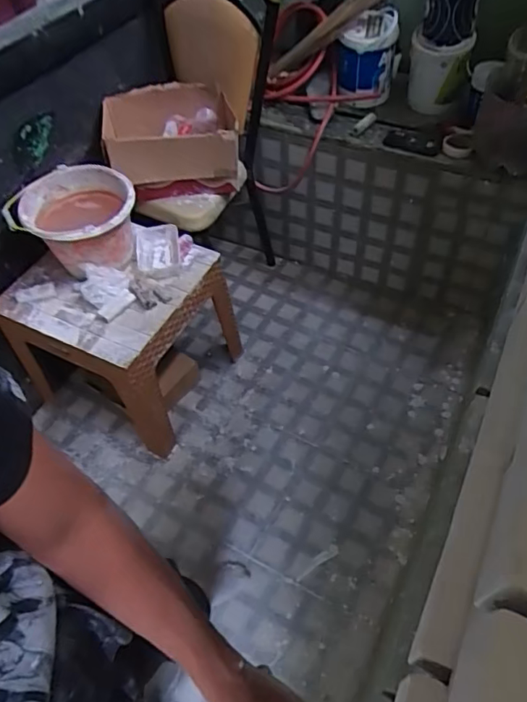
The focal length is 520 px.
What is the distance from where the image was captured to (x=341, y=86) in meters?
1.740

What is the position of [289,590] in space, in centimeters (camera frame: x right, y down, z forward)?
(7.1, 66.3, 137.5)

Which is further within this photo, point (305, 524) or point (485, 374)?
point (305, 524)

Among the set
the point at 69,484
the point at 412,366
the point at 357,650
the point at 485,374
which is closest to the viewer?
the point at 69,484

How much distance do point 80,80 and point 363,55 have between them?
82.8cm

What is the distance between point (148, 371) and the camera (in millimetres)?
1356

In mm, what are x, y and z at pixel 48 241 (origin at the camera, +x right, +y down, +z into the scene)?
(-509, -255, 1295)

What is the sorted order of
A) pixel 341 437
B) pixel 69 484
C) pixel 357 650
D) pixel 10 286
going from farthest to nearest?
pixel 341 437 > pixel 10 286 > pixel 357 650 > pixel 69 484

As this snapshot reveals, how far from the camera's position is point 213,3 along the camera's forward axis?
58.08 inches

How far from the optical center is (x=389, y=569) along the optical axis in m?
1.360

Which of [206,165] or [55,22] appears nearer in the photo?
[55,22]

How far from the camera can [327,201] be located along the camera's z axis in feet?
6.140

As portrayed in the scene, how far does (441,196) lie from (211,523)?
1222mm

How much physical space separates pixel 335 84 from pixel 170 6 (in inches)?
21.51

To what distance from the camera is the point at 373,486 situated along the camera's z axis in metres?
1.531

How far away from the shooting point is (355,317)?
6.438 ft

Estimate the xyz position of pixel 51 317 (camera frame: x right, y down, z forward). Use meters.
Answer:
(-0.541, -0.080, 1.375)

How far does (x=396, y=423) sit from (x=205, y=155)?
3.212 ft

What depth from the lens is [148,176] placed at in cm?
151.7

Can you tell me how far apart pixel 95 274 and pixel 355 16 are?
3.558ft

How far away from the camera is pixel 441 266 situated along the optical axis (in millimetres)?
1865

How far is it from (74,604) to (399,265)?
174.4 centimetres
